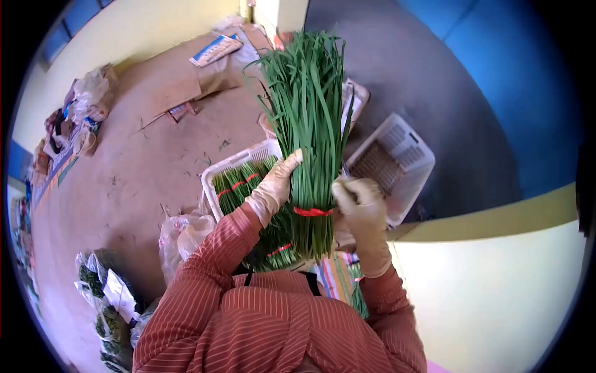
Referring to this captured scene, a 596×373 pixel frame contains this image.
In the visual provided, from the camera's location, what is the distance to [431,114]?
1.579 metres

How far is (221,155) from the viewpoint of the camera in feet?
4.326

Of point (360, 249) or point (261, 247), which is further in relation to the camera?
point (261, 247)

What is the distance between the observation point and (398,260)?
100.5 cm

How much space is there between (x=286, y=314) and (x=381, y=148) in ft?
4.924

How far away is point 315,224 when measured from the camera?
0.363m

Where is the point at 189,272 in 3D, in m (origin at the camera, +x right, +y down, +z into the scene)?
(-0.176, 0.132, 0.244)

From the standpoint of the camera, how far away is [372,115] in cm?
165.4

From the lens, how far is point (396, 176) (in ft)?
4.682

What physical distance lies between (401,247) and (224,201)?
1064 mm

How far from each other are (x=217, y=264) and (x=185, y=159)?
131.6 cm

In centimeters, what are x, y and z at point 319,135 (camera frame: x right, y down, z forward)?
(3.3, -9.2, 31.5)

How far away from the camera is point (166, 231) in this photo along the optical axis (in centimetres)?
101.5

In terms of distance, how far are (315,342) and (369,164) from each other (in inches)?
55.52

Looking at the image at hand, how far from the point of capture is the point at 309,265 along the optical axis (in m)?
0.875

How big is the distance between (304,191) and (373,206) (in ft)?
0.428

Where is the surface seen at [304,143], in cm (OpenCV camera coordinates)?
(0.7, -7.7, 32.1)

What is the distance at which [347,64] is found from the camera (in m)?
1.924

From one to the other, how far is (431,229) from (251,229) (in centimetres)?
129.8
